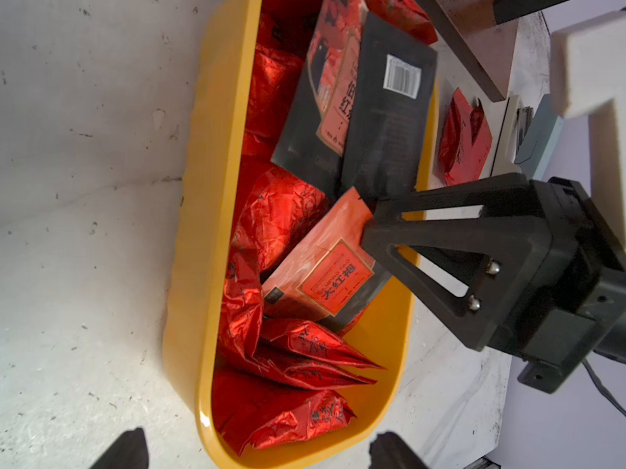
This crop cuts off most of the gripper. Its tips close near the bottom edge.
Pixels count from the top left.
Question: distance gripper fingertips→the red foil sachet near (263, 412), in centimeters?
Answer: I estimate 7.5 centimeters.

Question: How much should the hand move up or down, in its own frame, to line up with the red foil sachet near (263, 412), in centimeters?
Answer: The gripper should go 5.1 centimeters down.

